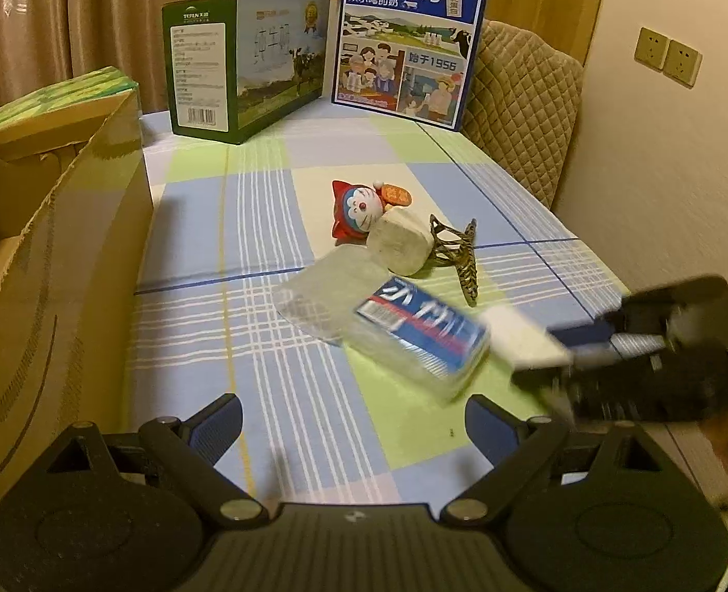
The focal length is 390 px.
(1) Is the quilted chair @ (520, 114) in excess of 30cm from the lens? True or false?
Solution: true
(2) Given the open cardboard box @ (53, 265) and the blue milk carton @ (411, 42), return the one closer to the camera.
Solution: the open cardboard box
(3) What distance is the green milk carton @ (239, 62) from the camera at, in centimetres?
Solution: 39.2cm
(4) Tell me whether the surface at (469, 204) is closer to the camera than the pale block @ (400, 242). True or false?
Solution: false
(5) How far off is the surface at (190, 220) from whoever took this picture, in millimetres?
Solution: 339mm
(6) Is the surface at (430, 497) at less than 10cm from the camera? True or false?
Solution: false
